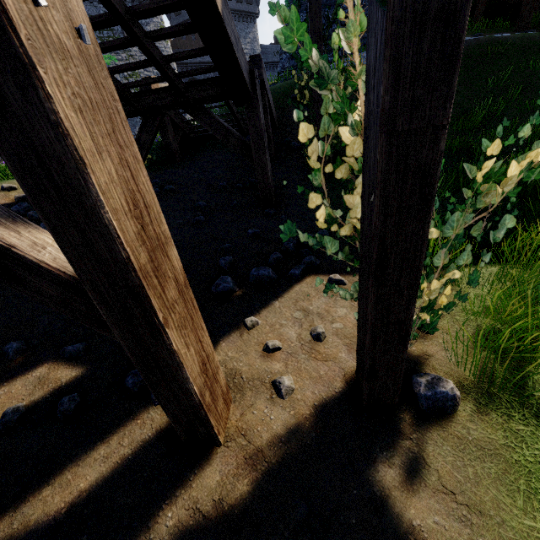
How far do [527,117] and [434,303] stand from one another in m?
9.03

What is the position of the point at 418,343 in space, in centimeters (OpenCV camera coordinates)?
(140, 70, 255)

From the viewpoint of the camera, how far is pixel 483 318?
2691 mm

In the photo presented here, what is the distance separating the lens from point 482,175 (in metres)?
1.71

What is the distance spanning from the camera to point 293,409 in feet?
7.06

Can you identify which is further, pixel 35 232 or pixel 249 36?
pixel 249 36

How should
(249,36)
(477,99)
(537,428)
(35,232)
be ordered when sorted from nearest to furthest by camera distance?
(35,232) → (537,428) → (477,99) → (249,36)

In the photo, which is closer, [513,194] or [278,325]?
[513,194]

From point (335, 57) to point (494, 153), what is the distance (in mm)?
1142

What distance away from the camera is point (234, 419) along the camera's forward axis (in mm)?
2121

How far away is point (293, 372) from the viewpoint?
2.44m

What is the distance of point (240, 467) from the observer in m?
1.84

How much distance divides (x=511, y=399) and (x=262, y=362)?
6.41 feet

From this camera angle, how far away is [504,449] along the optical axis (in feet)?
5.81

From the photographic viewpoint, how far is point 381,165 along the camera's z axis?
112cm

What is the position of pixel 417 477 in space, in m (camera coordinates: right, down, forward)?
(0.94, 1.32, 1.72)

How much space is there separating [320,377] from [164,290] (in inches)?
64.6

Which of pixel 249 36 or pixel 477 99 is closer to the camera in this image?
pixel 477 99

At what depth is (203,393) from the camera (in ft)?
5.66

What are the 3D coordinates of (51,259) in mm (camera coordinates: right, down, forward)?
(-1101, -53, 1363)

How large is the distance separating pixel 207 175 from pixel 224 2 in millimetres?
4397

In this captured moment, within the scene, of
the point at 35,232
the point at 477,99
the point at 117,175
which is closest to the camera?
the point at 117,175

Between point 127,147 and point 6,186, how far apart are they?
6221 millimetres
